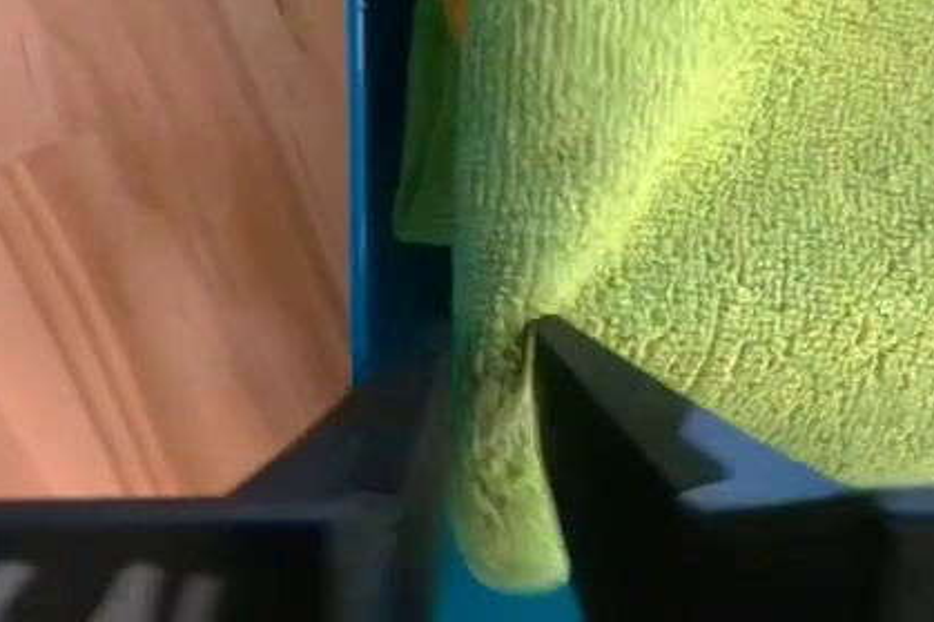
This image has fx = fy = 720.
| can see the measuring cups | no |
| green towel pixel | column 750, row 110 |
